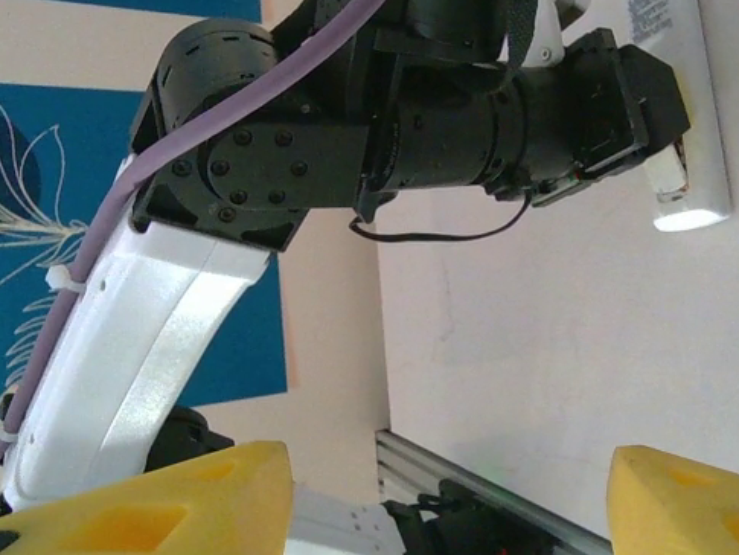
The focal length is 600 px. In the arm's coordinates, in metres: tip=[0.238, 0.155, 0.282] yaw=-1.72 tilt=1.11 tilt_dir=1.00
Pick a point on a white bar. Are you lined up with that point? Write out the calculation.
White bar: pixel (674, 43)
Spot straight below the gripper: right of the picture
Gap right in the picture: about -0.180 m
Gap up in the picture: about 0.138 m
Picture right, in the arm's axes = (cos(yaw), sin(yaw)) = (cos(-1.72), sin(-1.72)) = (-0.149, -0.989)
Picture up, in the arm's axes = (-sin(yaw), cos(yaw)) = (0.989, -0.149)
Move = gap right * picture right + gap up * picture up = -0.180 * (-0.149, -0.989) + 0.138 * (0.989, -0.149) = (0.163, 0.157) m
Target = tip + move = (0.238, 0.155) + (0.163, 0.157) = (0.401, 0.312) m
Length of the move = sqrt(0.163^2 + 0.157^2) = 0.226 m
Lined up (within 0.02 m)? 0.226 >= 0.02, so no
